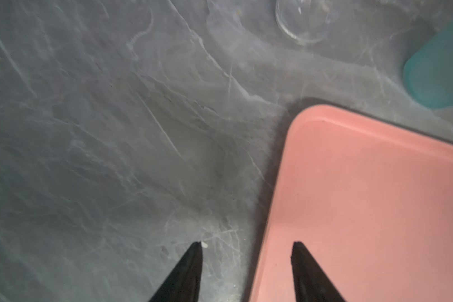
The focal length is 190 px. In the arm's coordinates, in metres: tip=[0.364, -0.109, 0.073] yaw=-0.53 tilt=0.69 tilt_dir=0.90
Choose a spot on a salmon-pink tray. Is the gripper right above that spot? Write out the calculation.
Salmon-pink tray: at (405, 211)
Spot straight below the gripper: (242, 227)
Gap right in the image ≈ 0.146 m
Gap up in the image ≈ 0.010 m
Image right, in the arm's axes = (cos(yaw), sin(yaw)) = (cos(-0.53), sin(-0.53)) = (0.863, -0.506)
Image up, in the arm's axes = (-sin(yaw), cos(yaw)) = (0.506, 0.863)
Move = gap right × image right + gap up × image up = 0.146 × (0.863, -0.506) + 0.010 × (0.506, 0.863) = (0.131, -0.065) m
Goal = tip + move = (0.364, -0.109) + (0.131, -0.065) = (0.495, -0.174) m
Length of the move = √(0.131² + (-0.065)²) = 0.146 m
Lined up (within 0.02 m)? 0.146 ≥ 0.02, so no
